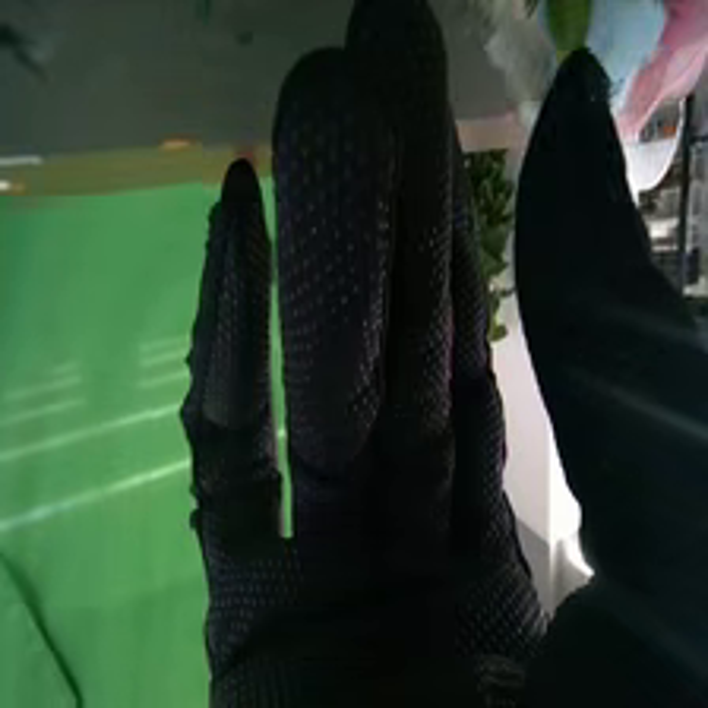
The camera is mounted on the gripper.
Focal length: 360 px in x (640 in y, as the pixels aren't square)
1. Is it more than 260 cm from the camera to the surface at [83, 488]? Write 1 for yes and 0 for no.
0
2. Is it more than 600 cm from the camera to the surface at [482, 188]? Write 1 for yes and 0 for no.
0
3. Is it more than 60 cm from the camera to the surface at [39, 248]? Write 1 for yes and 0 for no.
1
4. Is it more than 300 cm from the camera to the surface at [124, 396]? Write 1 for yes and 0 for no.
0
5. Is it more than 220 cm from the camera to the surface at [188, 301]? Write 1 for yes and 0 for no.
0
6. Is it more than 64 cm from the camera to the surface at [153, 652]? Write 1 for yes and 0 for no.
1
